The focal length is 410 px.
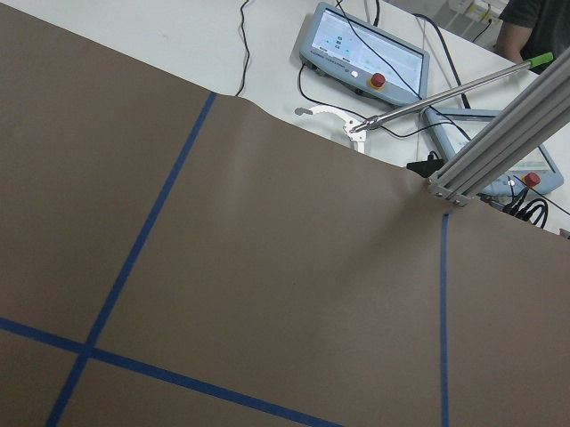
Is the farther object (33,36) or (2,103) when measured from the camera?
(33,36)

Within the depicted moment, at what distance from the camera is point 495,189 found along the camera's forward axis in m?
0.83

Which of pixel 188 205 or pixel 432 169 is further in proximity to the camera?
pixel 432 169

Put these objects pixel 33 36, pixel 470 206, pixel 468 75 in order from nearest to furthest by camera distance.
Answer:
pixel 33 36 → pixel 470 206 → pixel 468 75

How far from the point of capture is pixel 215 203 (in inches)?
20.91

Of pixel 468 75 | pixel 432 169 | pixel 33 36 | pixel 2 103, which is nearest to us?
pixel 2 103

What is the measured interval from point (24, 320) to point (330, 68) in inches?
27.92

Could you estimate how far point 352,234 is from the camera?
1.881 feet

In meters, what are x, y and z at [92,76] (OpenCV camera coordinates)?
(-0.266, -0.192, 0.570)

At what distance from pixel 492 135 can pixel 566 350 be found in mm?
329

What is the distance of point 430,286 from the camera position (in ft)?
1.87

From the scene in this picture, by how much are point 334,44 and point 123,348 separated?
0.76 metres

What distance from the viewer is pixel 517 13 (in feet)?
4.29

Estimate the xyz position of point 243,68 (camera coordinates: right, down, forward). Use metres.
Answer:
(-0.084, -0.296, 0.829)

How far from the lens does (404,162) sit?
83.5 centimetres

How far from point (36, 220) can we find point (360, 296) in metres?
0.39

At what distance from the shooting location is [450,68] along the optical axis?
1.07m

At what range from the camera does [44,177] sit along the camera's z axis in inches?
18.82

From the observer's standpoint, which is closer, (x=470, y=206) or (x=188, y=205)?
(x=188, y=205)

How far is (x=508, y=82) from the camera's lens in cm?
112.4

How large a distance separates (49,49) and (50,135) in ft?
0.50

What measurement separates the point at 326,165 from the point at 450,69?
646mm

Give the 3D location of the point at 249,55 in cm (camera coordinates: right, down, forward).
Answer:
(-7.3, -33.1, 85.3)
